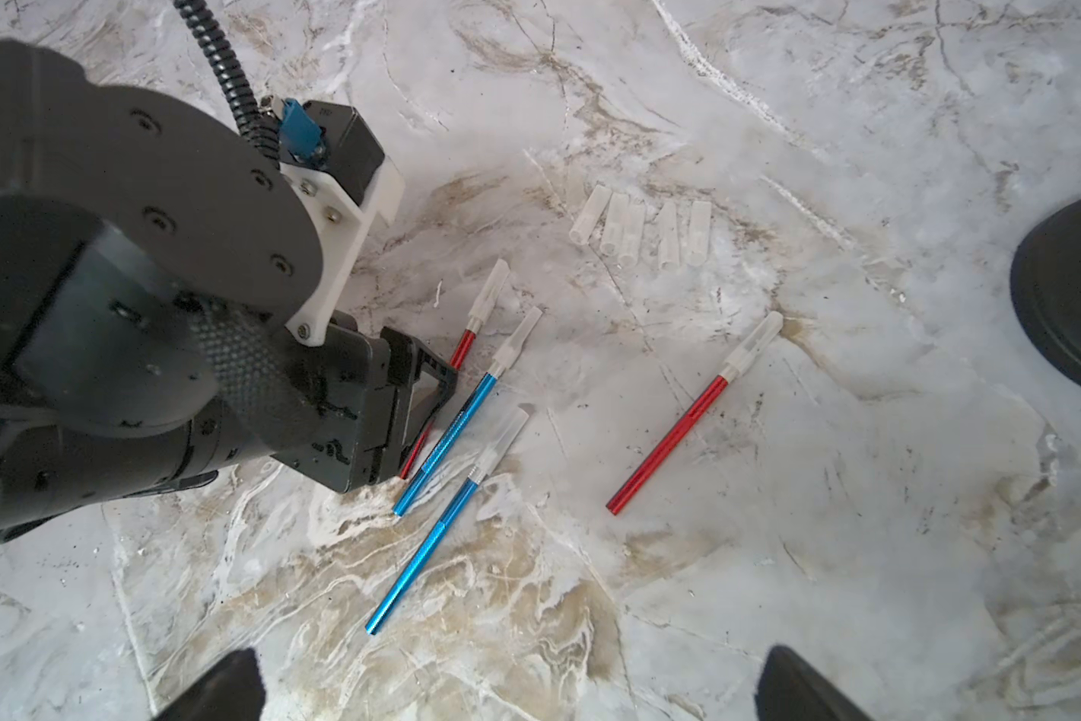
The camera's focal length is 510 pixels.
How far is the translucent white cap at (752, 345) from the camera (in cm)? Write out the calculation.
Actual size: about 4.9 cm
Edges: (723, 379), (780, 314)
Size in pixels = sqrt((780 - 723)^2 + (379 - 314)^2) = 86 px
Distance from the camera = focal length * actual size / size in pixels = 510 * 4.9 / 86 = 29.1 cm
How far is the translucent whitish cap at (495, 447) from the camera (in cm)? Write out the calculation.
Actual size: about 5.3 cm
Edges: (471, 481), (528, 405)
Size in pixels = sqrt((528 - 471)^2 + (481 - 405)^2) = 95 px
Distance from the camera = focal length * actual size / size in pixels = 510 * 5.3 / 95 = 28.5 cm
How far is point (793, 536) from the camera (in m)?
0.264
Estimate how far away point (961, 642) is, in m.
0.239
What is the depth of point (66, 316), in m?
0.103
